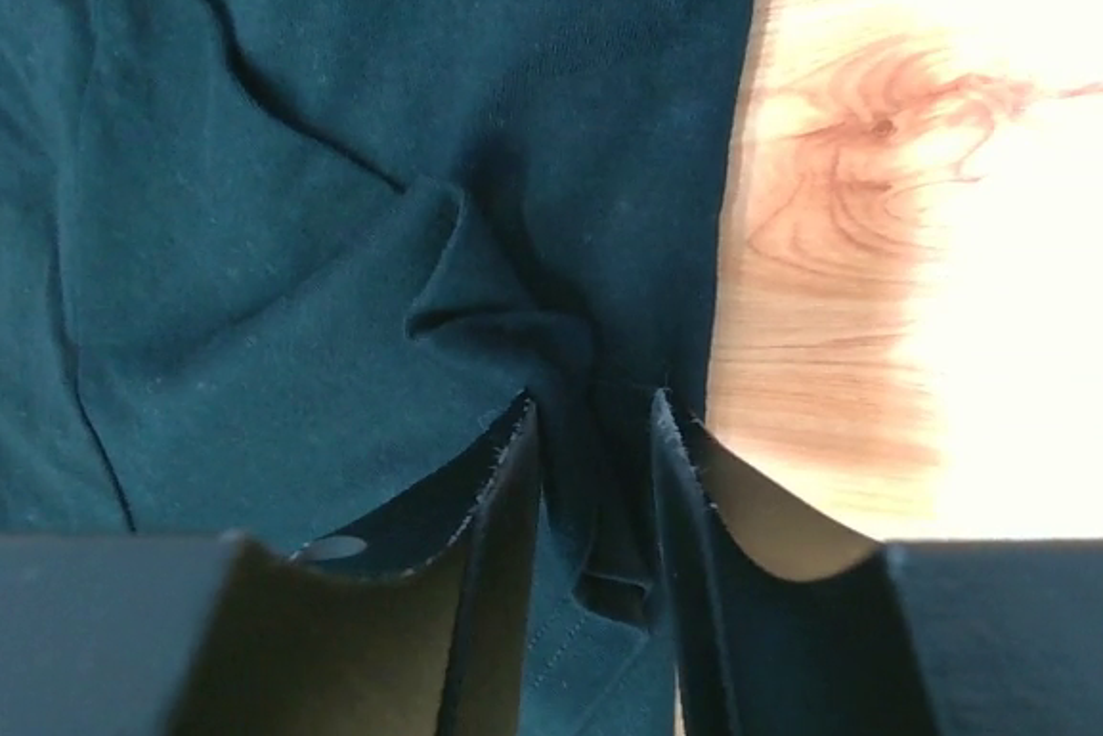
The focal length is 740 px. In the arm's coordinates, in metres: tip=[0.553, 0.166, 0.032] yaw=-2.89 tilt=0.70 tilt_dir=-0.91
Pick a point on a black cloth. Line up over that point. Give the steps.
Black cloth: pixel (367, 130)
Going straight down, the gripper lands at: (606, 402)
Gap right in the image ≈ -0.050 m
Gap up in the image ≈ 0.055 m
Image right, in the arm's axes = (cos(yaw), sin(yaw)) = (cos(-2.89), sin(-2.89)) = (-0.969, -0.249)
Image up, in the arm's axes = (-sin(yaw), cos(yaw)) = (0.249, -0.969)
Move = gap right × image right + gap up × image up = -0.050 × (-0.969, -0.249) + 0.055 × (0.249, -0.969) = (0.062, -0.041) m
New position = tip + move = (0.553, 0.166) + (0.062, -0.041) = (0.615, 0.125) m
Length of the move = √(0.062² + (-0.041)²) = 0.074 m
Lined up before the move (within 0.02 m)? 0.074 ≥ 0.02, so no
